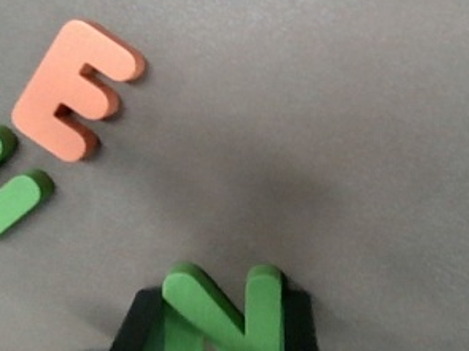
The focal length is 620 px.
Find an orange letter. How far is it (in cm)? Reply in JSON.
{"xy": [62, 86], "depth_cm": 14.6}
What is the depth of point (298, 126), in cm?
15.0
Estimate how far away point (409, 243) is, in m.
0.15
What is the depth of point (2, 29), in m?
0.15
